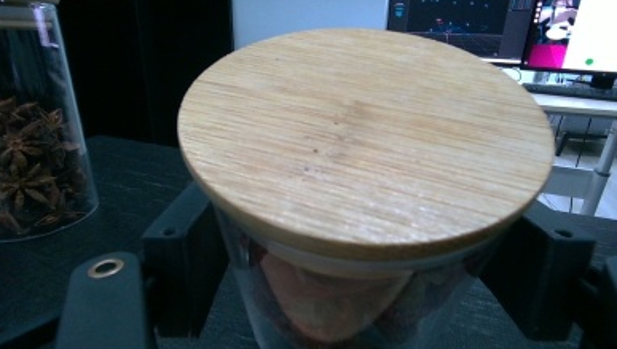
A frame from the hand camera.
What's the depth to the spot at (426, 222) in millimeters? Approximately 49 millimeters.
Camera-to-spot at (142, 21) range in millimeters? Approximately 1191 millimeters.
Distance of the spot at (423, 34) relative to the spot at (142, 21) in millimeters? Approximately 1233 millimeters.
What depth would a depth sensor at the camera report for the spot at (39, 199) in millimeters? Approximately 185 millimeters.
How far is the spot at (361, 5) from me, looking through this camera in millimeters? Approximately 1638 millimeters.
